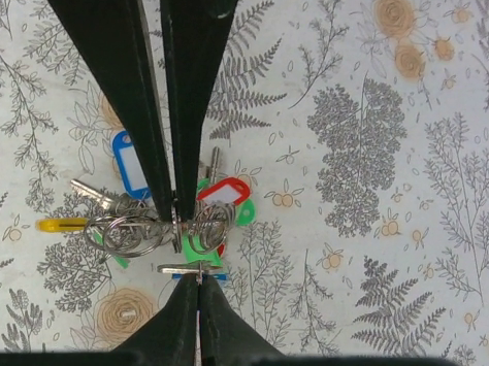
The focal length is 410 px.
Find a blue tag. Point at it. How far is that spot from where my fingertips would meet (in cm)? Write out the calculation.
Where the fingertips would meet: at (199, 285), depth ~ 14.9 cm
Blue tag: at (134, 183), depth ~ 27.4 cm
Forward = object depth - fingertip depth = 27.4 - 14.9 = 12.5 cm
Right of the fingertips ~ -4.5 cm
Down from the fingertips ~ -5.4 cm
Straight-line distance = sqrt(forward**2 + right**2 + down**2) = sqrt(12.5**2 + (-4.5)**2 + (-5.4)**2) = 14.3 cm
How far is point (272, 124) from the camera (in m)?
0.305
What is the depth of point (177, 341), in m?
0.085
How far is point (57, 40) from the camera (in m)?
0.270
